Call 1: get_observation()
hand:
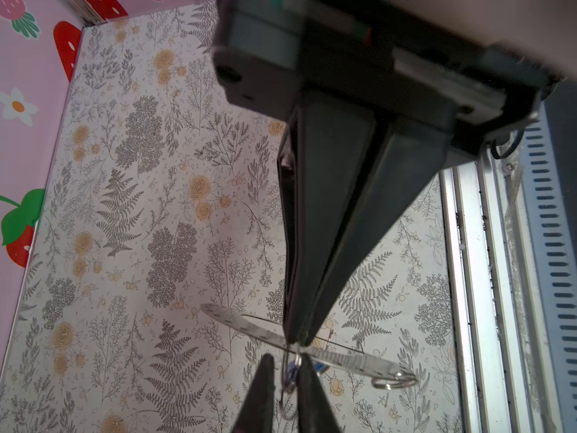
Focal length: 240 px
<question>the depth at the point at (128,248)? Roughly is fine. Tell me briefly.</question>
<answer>Estimated at 16 inches.</answer>
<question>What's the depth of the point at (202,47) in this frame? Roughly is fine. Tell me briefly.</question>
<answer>The camera is 19 inches from the point at (202,47).</answer>
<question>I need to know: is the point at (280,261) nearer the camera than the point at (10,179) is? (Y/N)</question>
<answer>Y</answer>
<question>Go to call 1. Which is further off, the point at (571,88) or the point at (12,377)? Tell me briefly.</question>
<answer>That would be the point at (12,377).</answer>
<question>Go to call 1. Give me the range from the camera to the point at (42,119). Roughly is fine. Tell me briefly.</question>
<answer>Estimated at 20 inches.</answer>
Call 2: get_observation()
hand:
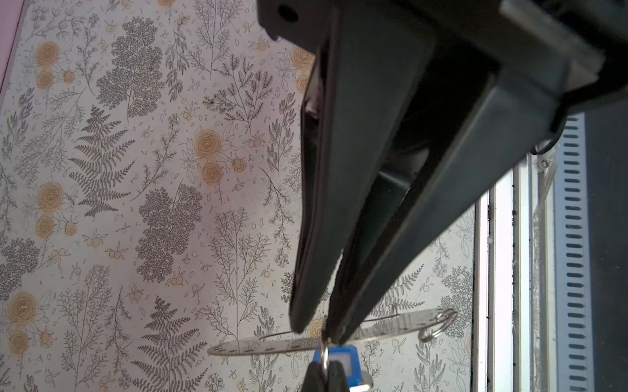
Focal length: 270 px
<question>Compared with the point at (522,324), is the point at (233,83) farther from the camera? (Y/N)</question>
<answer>Y</answer>
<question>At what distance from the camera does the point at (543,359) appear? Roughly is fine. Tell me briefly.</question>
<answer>11 inches from the camera.</answer>
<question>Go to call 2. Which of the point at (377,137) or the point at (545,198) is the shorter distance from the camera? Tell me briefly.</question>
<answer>The point at (377,137), it seems.</answer>
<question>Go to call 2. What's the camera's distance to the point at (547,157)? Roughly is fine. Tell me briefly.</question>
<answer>About 13 inches from the camera.</answer>
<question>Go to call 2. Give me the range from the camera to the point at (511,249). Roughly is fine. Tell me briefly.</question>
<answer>Close to 13 inches.</answer>
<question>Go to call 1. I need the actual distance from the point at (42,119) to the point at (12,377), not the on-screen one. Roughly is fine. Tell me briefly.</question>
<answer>I get 18 inches.</answer>
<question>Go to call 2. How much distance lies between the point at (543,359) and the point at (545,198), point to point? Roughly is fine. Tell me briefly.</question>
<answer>Looks like 7 inches.</answer>
